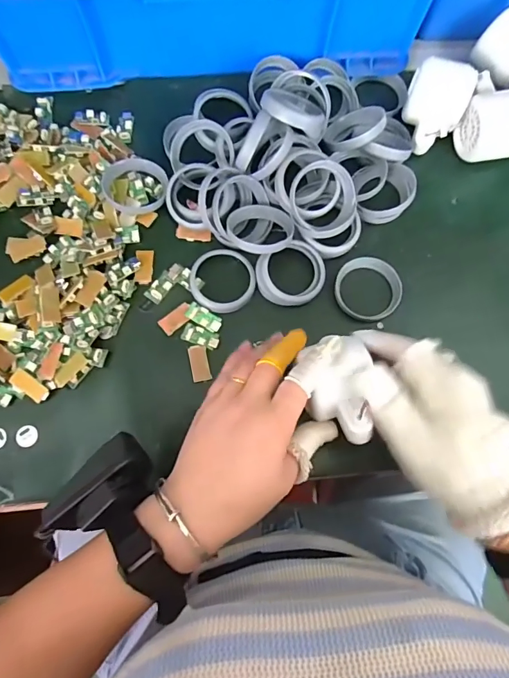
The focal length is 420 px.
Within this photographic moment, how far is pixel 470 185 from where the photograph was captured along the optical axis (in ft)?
1.400

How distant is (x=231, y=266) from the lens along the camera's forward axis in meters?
0.391

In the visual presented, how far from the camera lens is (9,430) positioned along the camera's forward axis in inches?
13.88

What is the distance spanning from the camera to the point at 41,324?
363 mm

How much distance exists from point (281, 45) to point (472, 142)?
0.211 m

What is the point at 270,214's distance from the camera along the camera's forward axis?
38.9cm

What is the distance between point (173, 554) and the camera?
0.258m

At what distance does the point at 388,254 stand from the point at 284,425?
22.0 cm

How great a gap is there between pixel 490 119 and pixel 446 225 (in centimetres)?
10.2

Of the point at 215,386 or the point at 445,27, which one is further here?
the point at 445,27

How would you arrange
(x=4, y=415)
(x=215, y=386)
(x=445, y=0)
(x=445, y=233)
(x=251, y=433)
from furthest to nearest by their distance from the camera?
(x=445, y=0) > (x=445, y=233) > (x=4, y=415) > (x=215, y=386) > (x=251, y=433)

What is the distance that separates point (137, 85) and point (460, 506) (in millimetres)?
481

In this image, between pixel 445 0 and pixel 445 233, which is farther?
pixel 445 0

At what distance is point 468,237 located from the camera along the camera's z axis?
1.321 feet

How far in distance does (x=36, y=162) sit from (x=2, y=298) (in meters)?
0.139

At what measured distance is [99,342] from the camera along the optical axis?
14.41 inches

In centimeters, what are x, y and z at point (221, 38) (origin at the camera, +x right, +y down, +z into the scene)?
(-3.3, -29.6, 41.8)

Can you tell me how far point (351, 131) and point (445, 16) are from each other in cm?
17.2

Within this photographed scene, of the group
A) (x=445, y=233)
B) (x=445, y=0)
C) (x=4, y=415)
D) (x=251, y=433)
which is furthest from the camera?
(x=445, y=0)

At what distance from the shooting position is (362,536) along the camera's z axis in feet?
1.407

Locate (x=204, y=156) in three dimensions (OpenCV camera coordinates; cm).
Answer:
(-5.0, -18.0, 41.8)

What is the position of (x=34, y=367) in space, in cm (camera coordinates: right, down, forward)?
(-18.5, 2.4, 35.7)

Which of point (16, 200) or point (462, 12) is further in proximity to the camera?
point (462, 12)
